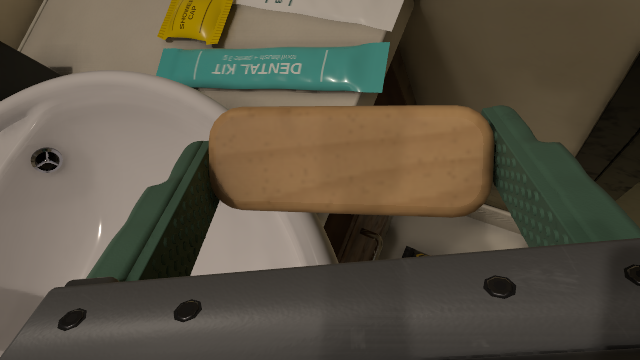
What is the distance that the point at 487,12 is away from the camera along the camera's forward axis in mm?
379

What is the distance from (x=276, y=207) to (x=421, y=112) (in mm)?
57

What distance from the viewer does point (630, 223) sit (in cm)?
9.4

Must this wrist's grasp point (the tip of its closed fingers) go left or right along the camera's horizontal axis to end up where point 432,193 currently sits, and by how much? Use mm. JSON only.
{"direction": "right", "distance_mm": 26}

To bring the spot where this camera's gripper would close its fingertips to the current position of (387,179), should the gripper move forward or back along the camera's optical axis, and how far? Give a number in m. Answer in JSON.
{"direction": "back", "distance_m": 0.021}

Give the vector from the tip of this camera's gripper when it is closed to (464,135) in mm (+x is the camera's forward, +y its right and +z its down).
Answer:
(-27, 35, -2)

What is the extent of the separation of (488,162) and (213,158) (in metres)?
0.090

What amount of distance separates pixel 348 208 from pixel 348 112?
31mm

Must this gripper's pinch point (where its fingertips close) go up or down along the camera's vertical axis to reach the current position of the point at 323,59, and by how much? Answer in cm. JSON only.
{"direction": "up", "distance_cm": 8.8}

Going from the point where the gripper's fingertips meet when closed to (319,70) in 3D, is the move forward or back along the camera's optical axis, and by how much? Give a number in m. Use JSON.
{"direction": "forward", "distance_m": 0.200}

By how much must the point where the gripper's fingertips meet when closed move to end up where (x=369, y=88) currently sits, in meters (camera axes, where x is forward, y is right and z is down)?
(0.187, 0.030, -0.061)

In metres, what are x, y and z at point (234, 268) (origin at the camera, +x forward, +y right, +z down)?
(0.361, -0.070, 0.072)

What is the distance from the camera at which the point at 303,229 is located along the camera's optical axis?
25.0 cm

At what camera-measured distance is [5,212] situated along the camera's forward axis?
1.275 feet

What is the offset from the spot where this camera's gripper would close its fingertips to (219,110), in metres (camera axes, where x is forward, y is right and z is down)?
(0.129, -0.076, -0.034)

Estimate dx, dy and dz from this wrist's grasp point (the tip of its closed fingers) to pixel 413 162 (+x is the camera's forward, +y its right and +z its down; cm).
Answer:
(-2.3, 2.0, 0.6)

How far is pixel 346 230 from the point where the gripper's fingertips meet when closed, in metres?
0.473

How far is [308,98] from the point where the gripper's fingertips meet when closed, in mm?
220

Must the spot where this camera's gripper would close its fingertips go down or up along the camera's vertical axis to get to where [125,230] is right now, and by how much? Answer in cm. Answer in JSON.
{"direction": "down", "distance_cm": 2.5}

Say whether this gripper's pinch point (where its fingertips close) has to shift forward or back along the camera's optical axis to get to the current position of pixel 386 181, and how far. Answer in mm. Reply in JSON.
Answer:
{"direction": "back", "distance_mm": 21}
